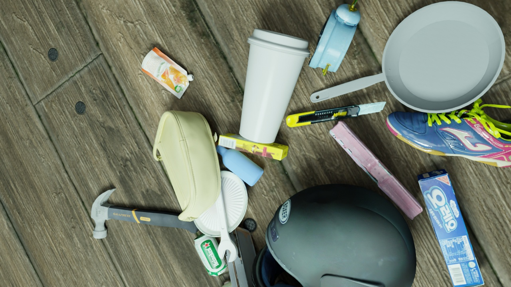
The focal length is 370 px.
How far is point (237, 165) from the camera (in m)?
0.826
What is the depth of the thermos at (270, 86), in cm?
77.2
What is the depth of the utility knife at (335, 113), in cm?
76.3
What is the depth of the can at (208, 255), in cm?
89.7
